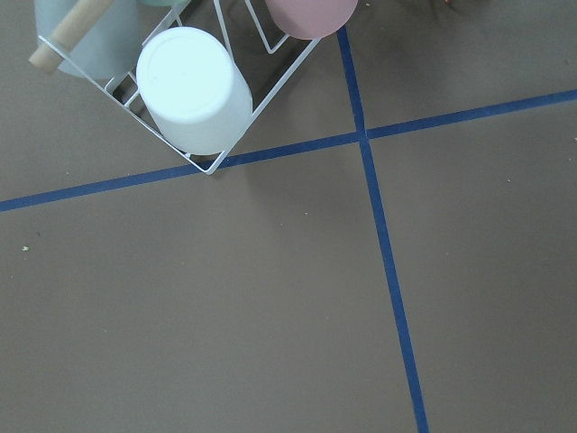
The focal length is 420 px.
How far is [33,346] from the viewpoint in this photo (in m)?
0.407

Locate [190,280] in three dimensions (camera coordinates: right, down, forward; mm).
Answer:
(-95, 59, 405)

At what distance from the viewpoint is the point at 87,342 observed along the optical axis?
405 millimetres

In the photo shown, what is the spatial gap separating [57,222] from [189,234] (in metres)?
0.133

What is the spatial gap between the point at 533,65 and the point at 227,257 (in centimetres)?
34.9

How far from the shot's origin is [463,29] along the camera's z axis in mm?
409

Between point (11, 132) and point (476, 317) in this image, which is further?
point (11, 132)

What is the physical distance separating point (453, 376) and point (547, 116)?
26.2 cm

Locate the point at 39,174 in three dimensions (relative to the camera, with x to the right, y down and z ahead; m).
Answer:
(-0.250, -0.044, 0.418)

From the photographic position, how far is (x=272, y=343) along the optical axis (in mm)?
398

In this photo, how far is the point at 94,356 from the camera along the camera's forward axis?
404 mm

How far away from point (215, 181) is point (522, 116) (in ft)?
0.993

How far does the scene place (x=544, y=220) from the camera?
394 millimetres

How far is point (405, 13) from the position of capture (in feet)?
1.355

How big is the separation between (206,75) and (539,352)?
37.6cm

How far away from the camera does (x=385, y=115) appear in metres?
0.407

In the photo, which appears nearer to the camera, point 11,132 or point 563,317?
point 563,317

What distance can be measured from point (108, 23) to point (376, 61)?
0.243 m

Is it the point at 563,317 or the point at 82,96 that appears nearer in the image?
the point at 563,317

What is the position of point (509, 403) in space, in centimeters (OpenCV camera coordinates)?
(20.4, 17.0, 38.5)

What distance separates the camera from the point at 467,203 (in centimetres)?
39.9
